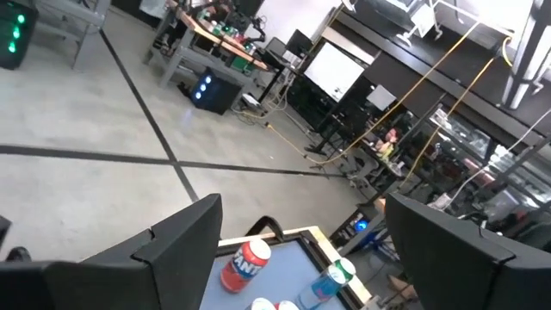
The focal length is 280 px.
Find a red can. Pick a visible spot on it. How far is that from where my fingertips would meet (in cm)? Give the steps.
Where the fingertips would meet: at (304, 206), depth ≈ 11.0 cm
Red can: at (251, 257), depth ≈ 58.5 cm
Ahead = object depth − fingertip depth = 58.5 − 11.0 = 47.5 cm
Right of the fingertips ≈ -6.6 cm
Down from the fingertips ≈ 19.1 cm
Total distance = √(ahead² + right² + down²) = √(47.5² + (-6.6)² + 19.1²) = 51.6 cm
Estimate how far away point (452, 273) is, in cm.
7.1
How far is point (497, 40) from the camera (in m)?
3.345
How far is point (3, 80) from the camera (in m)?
1.863
